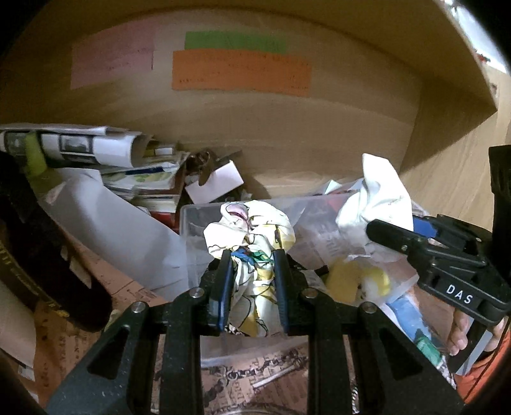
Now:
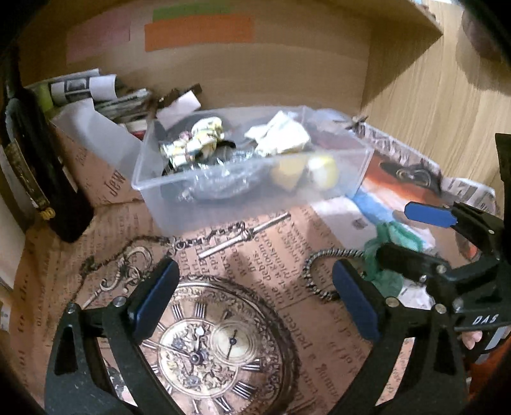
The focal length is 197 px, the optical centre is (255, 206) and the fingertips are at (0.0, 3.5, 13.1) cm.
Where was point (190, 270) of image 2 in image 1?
[244, 398]
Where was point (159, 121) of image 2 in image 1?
[195, 206]
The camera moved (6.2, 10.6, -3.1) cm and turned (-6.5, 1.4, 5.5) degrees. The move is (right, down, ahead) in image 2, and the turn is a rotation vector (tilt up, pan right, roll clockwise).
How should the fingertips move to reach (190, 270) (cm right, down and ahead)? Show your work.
Match in image 1: (244, 398)
Lens distortion: too large to triangulate
Estimated depth ≈ 16.3 cm
Right of the camera ≈ -5.8 cm
Down from the camera ≈ 5.7 cm
Offset = (right, down, depth) - fingertips = (-5.8, 5.7, 16.3) - (0.0, 3.5, 13.1) = (-5.8, 2.2, 3.2) cm
Between the fingers? no
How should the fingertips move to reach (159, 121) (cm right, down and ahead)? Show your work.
Match in image 1: (195, 206)
Lens distortion: too large to triangulate
Estimated depth ≈ 23.8 cm
Right of the camera ≈ -13.6 cm
Down from the camera ≈ -12.1 cm
Offset = (right, down, depth) - fingertips = (-13.6, -12.1, 23.8) - (0.0, 3.5, 13.1) = (-13.6, -15.6, 10.7) cm
Between the fingers? no
